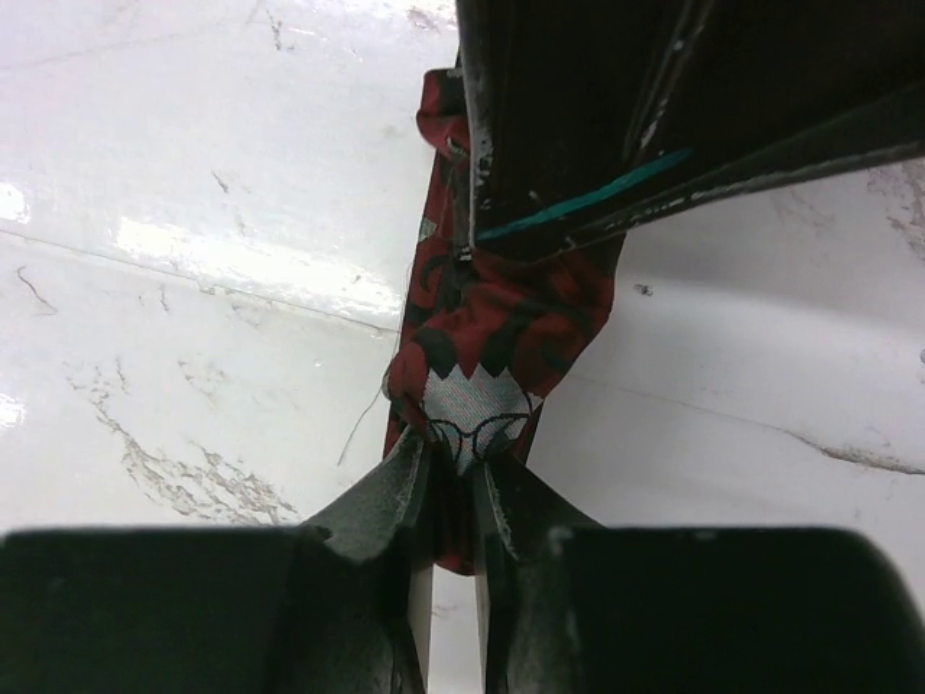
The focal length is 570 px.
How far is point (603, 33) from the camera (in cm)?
6.4
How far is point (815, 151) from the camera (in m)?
0.066
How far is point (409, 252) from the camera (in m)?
0.145
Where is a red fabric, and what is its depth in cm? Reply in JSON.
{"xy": [486, 314], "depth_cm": 11.2}
